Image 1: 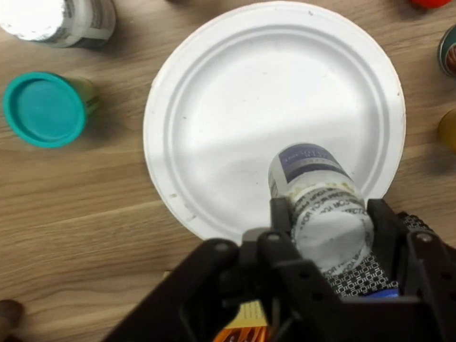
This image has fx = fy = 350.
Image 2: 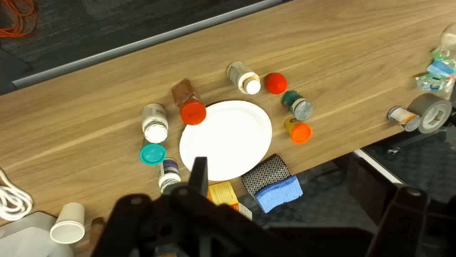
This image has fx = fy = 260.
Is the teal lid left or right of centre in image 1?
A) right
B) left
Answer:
B)
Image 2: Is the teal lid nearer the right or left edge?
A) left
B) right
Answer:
A)
